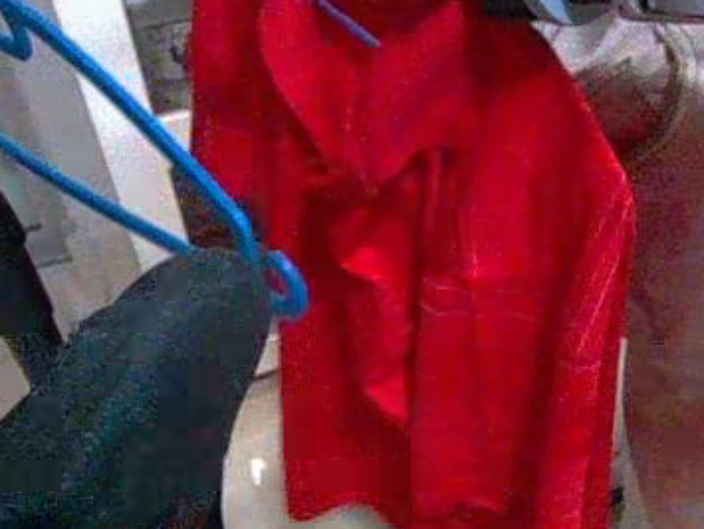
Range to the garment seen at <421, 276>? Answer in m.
0.462 m from the camera.
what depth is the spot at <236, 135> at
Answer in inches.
The camera is 21.4 in from the spot at <236, 135>.
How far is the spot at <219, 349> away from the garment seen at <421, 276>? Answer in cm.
It's about 37.8 cm.
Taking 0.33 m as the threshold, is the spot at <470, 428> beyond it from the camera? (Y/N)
Y
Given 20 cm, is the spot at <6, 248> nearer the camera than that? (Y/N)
N
